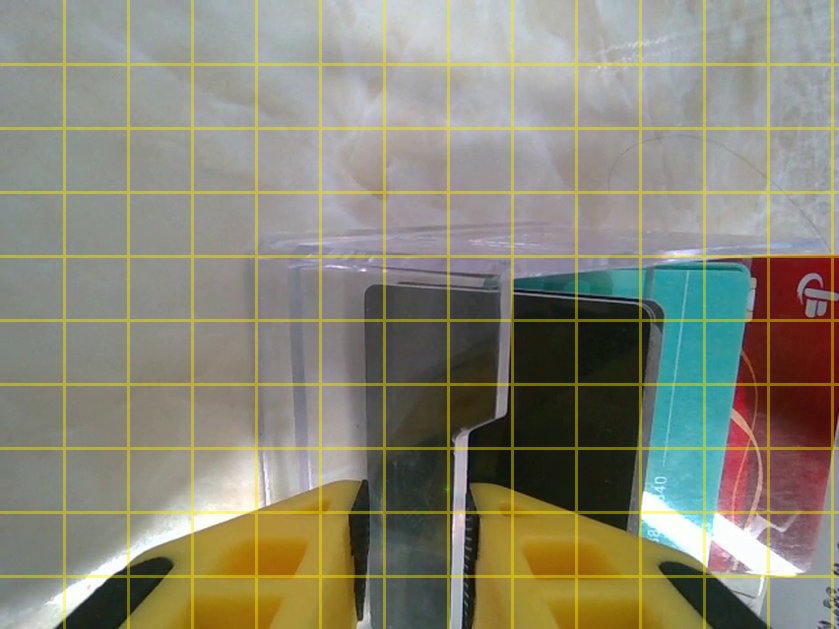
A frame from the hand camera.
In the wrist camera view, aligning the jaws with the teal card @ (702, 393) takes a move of 6cm right and 1cm up.
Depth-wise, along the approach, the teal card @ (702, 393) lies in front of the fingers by 2cm.
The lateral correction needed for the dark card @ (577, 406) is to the right.
